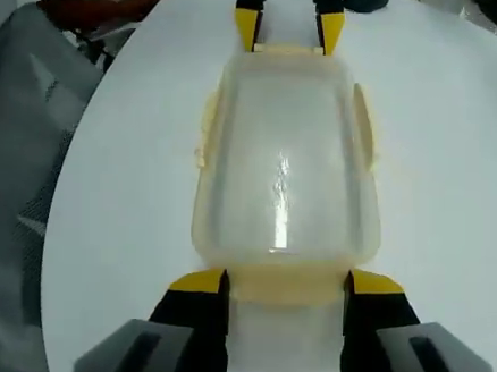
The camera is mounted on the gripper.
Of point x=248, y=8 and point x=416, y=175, point x=248, y=8 is higher.
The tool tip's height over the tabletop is 0.028 m.
